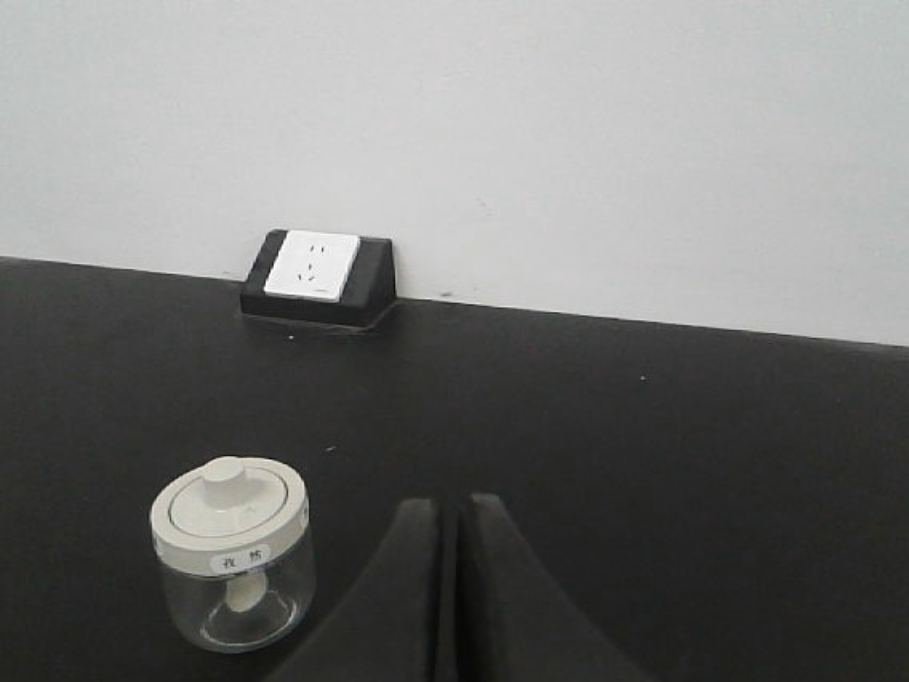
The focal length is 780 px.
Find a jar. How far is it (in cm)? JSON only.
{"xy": [229, 524], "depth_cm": 40.5}
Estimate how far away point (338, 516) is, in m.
0.541
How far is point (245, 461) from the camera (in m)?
0.457
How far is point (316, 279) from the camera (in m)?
0.827
